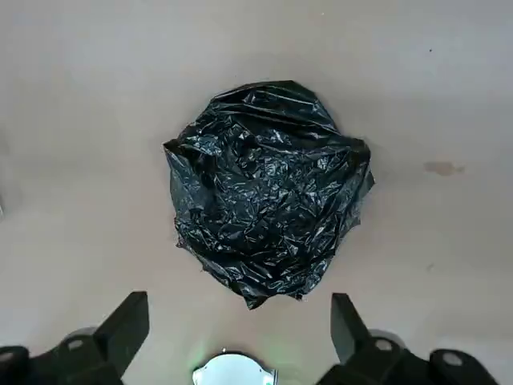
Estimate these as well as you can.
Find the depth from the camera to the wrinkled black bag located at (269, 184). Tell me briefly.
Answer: Maybe 54.5 centimetres.
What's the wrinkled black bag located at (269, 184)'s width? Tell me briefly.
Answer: Close to 32.3 centimetres.
